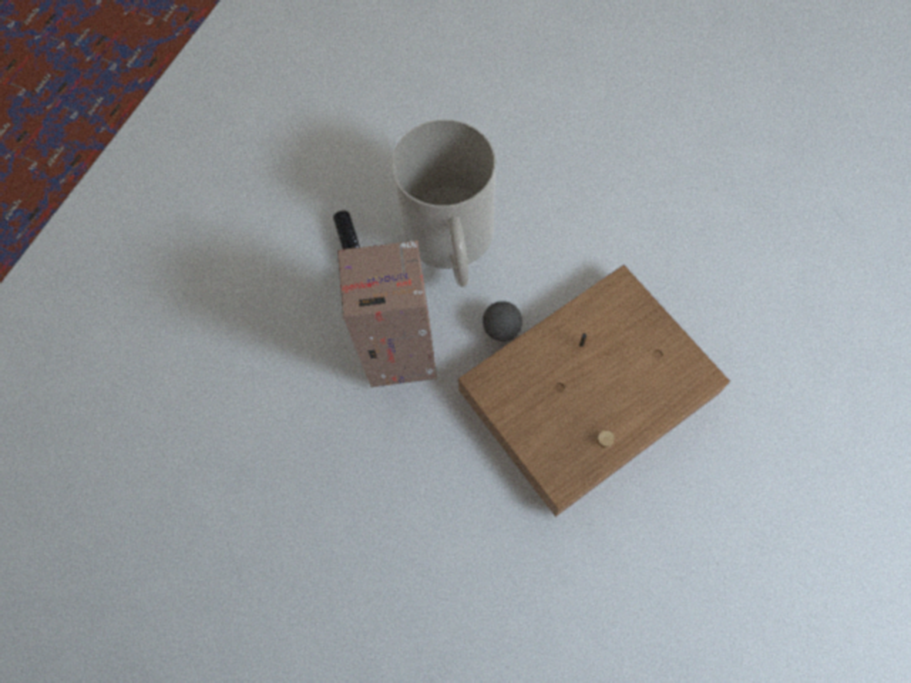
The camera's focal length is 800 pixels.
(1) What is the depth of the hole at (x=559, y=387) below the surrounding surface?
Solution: 4 millimeters.
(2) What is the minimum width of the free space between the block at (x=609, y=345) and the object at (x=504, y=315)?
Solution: 6 millimeters.
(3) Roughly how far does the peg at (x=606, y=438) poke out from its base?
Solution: 8 millimeters.
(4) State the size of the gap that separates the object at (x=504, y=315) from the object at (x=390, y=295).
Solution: 42 millimeters.
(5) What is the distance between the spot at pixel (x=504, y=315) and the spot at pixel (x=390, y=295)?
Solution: 140 millimeters.
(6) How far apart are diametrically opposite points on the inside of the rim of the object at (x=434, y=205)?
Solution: 78 millimeters.
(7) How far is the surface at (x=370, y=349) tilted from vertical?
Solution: 0°.
